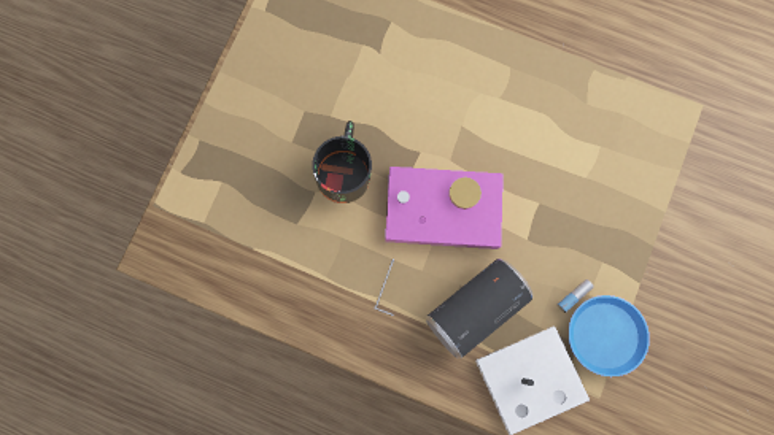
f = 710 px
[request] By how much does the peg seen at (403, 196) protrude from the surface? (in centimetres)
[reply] 0.7
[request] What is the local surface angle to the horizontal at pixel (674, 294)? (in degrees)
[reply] 0
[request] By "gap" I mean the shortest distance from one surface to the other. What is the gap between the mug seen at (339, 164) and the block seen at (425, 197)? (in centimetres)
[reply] 2.4
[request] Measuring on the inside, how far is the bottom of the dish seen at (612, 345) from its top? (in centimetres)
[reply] 1.2
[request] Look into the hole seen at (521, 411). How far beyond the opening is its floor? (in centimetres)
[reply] 1.0
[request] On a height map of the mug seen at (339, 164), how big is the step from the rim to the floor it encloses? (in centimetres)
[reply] 6.2
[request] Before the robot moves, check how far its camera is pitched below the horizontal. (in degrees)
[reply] 79
